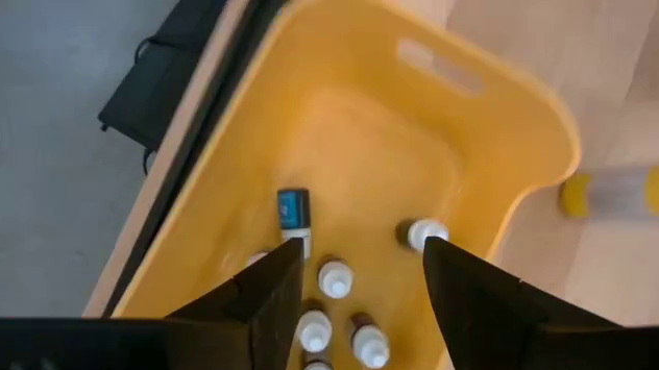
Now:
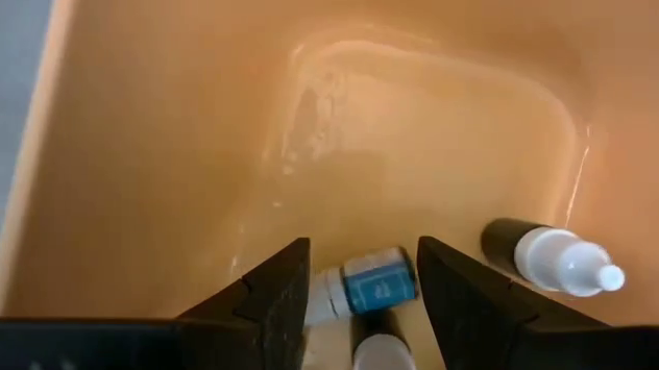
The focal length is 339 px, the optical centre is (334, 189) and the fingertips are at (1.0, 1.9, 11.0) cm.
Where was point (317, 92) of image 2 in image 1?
[317, 126]
